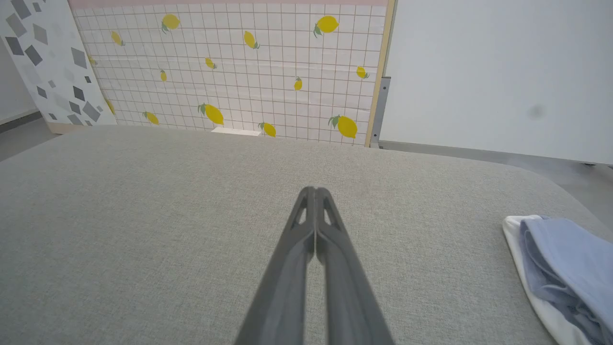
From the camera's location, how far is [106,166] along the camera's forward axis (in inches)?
15.26

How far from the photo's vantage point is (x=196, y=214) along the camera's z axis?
29.8cm

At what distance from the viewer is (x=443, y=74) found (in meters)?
0.920

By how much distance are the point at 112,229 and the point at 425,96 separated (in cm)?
107.5

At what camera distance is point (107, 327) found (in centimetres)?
19.7

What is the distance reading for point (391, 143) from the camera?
113.1 cm

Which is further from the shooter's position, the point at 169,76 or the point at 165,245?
the point at 169,76

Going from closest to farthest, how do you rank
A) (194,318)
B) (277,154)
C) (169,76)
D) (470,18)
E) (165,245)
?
(194,318), (165,245), (277,154), (470,18), (169,76)

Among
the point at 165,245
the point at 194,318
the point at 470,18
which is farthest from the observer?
the point at 470,18

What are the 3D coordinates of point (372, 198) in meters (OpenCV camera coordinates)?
(0.092, 0.038, 0.331)

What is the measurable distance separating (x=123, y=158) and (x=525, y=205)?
0.651 meters

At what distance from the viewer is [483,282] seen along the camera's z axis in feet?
0.751

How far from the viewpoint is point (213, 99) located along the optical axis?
3.290ft

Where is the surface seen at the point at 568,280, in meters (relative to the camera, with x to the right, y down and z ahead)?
(0.222, 0.092, 0.188)

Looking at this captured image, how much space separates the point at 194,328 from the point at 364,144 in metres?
0.896

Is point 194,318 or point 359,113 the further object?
point 359,113

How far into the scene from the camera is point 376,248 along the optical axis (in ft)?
0.851

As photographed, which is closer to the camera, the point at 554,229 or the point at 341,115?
the point at 554,229

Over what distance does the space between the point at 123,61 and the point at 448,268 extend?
1.313 m

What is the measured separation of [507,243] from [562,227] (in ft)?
0.184

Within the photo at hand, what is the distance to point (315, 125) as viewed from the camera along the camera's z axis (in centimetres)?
98.7

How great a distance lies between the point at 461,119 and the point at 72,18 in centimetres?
167.3

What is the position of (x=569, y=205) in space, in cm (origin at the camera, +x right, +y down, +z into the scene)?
(39.6, 5.1, 33.9)
